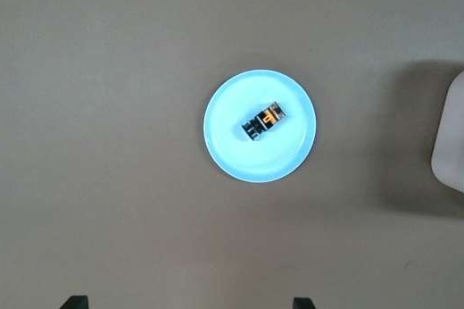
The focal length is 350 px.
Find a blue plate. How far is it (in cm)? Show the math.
Pixel: (266, 159)
Edges: (219, 166), (299, 86)
Size in the image = √((299 - 219)² + (166 - 86)²) = 113 px
Actual size ≈ 18.6 cm
Distance from the camera = focal length × actual size / size in the image = 350 × 18.6 / 113 = 57.6 cm
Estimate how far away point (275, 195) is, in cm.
61.8
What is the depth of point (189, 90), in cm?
58.6
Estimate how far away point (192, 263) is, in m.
0.653
